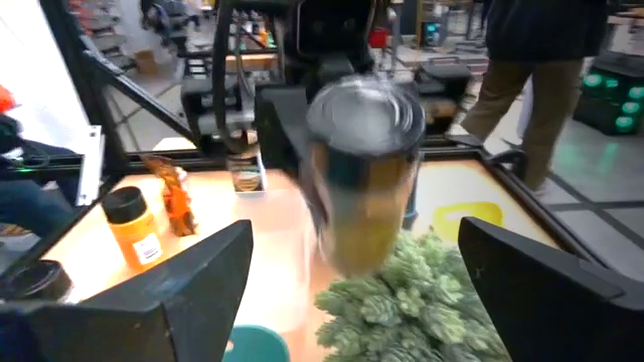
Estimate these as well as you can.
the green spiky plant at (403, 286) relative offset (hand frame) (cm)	4.6 right, then 9.0 down, then 8.7 forward
